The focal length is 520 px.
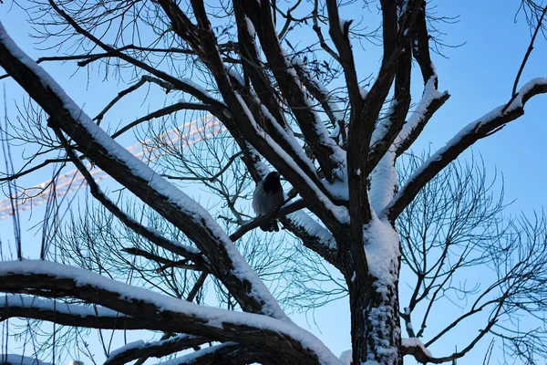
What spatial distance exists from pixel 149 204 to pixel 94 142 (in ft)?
1.79

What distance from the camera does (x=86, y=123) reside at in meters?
3.44

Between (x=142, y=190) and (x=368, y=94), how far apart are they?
5.26 feet

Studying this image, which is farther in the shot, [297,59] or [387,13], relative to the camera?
[297,59]

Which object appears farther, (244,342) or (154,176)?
(154,176)

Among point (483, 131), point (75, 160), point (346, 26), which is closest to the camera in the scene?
point (346, 26)

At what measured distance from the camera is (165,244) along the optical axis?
391 centimetres

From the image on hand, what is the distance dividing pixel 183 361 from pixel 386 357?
4.39 feet

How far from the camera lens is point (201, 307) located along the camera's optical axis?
279 centimetres

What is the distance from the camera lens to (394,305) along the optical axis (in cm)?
382

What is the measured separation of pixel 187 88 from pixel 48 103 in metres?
0.94

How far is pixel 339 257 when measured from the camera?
430 cm

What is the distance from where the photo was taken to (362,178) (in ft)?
11.8

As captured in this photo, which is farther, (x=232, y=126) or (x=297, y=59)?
(x=232, y=126)

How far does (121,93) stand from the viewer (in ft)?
14.4

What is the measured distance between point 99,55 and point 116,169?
879mm

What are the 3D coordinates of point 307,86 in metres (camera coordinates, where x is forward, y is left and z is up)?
(5.00, -0.33, 0.92)

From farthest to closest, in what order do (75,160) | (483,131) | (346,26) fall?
(483,131)
(75,160)
(346,26)

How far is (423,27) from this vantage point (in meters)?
5.14

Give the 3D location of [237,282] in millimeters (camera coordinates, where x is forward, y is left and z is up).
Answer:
(3434, 237, -657)

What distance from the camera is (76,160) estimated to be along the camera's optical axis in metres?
3.47

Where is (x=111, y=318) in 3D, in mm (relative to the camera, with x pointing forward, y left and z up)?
(2969, 921, -771)

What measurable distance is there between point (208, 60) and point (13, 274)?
1.58 meters
